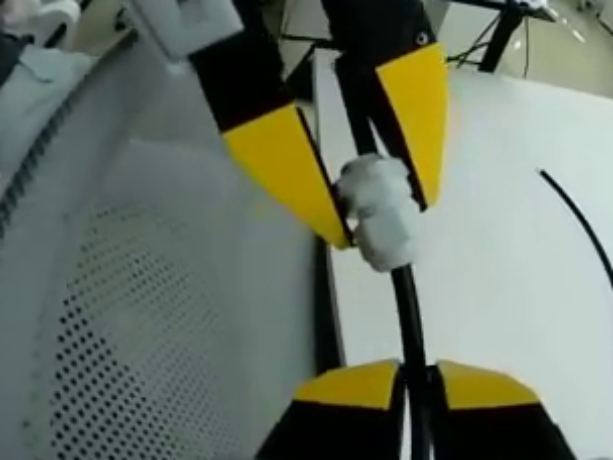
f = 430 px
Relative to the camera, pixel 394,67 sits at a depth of 0.10 meters.
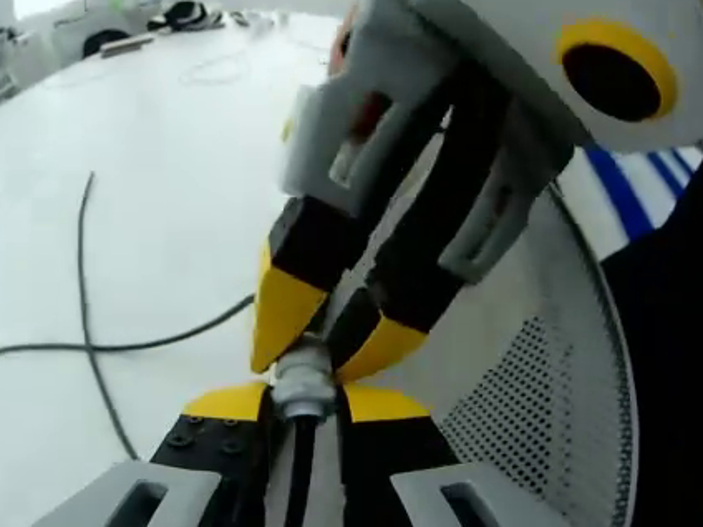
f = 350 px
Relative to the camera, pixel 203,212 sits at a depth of 0.43 meters.
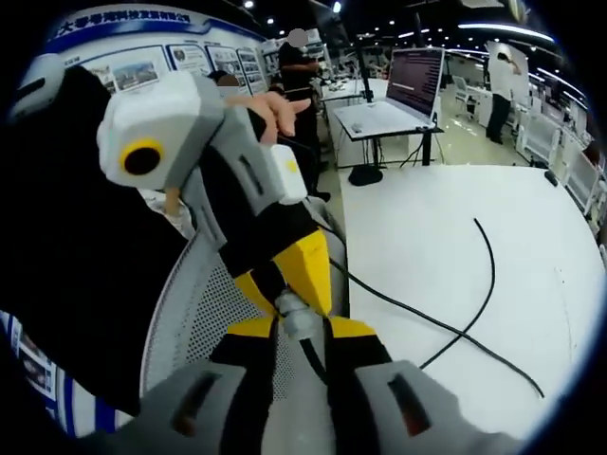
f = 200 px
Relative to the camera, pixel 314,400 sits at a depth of 0.20 meters.
